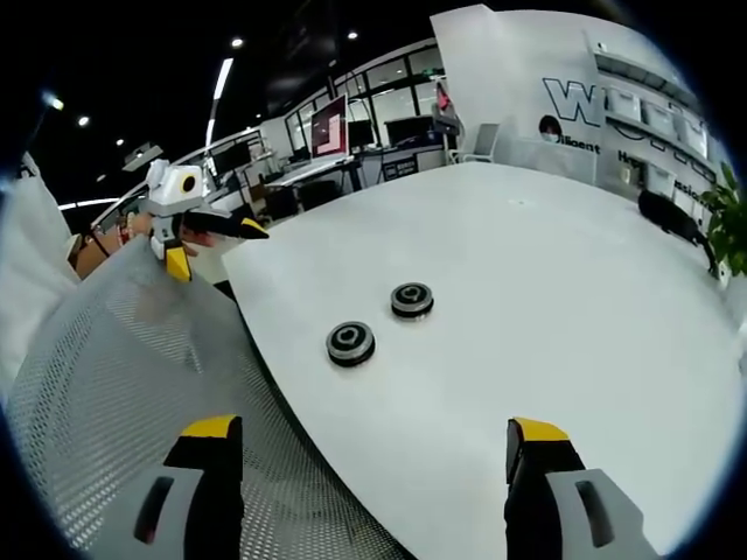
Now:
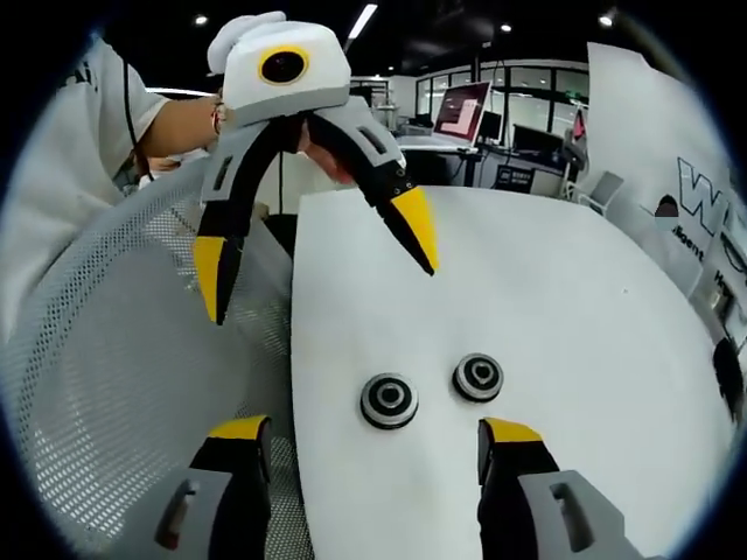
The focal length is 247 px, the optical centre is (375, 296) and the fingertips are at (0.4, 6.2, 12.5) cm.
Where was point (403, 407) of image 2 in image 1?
[361, 339]
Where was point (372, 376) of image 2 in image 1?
[329, 335]
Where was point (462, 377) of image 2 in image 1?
[397, 302]
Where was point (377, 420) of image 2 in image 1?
[346, 358]
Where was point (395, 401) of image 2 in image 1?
[352, 337]
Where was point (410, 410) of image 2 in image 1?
[366, 337]
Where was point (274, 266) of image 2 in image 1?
[222, 309]
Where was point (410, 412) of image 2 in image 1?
[367, 338]
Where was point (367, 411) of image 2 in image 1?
[335, 355]
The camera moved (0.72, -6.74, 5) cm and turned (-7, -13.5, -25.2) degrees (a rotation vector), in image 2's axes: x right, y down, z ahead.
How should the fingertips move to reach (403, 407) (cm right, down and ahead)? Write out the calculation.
Match in image 1: (361, 339)
Lens distortion: too large to triangulate
Depth by eye ≈ 16.6 cm
Right of the camera ≈ 2.0 cm
Down from the camera ≈ 8.1 cm
From the fingertips = (right, down, depth) - fingertips = (2.0, 8.1, 16.6) - (0.4, 6.2, 12.5) = (1.6, 1.9, 4.1) cm
Is that point where the fingertips would close? no
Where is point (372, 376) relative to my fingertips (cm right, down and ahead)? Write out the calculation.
Match in image 1: (329, 335)
Lens distortion: small
Corrected for the turn = (329, 335) rotated by (7, 13.5, 25.2) degrees = (381, 295)
Disparity in y = 295 - 376 = -81 px
Pixels from centre = 295 - 296 = -1 px
Depth = (focal length × move down - pixels from centre × move ahead) / disparity = (247 × (-6.74) - (-1) × 5) / (-81) = (-1664.78 - (-5)) / (-81) = -1659.78 / (-81) = 20.5 cm
Right of the camera ≈ -0.3 cm
Down from the camera ≈ 6.8 cm
From the fingertips = (right, down, depth) - fingertips = (-0.3, 6.8, 20.5) - (0.4, 6.2, 12.5) = (-0.7, 0.6, 8.0) cm
Is that point where the fingertips would close? no
